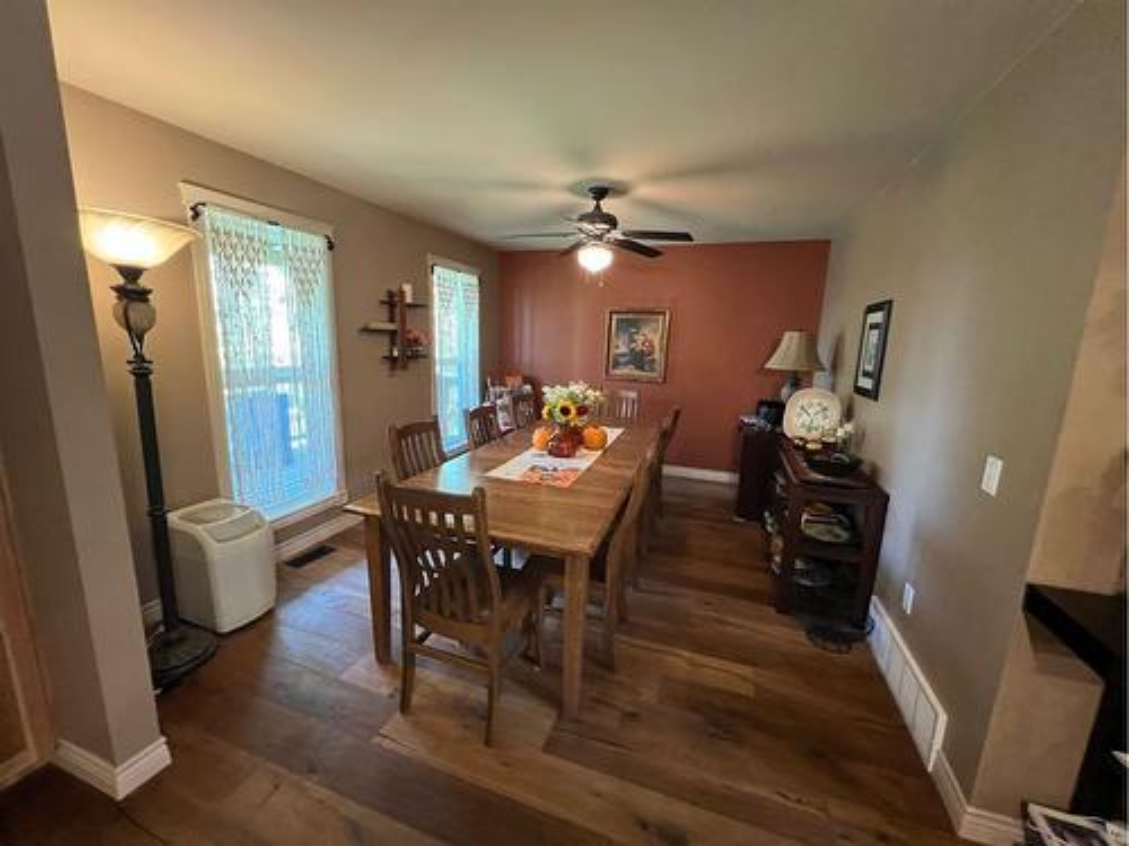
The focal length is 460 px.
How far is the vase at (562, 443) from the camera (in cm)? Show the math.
Endpoints: (548, 441), (582, 441)
Actual span: about 20.5 cm
Apparent span = 582 - 548 = 34 px
Depth = focal length * actual span / apparent span = 460 * 20.5 / 34 = 277.4 cm
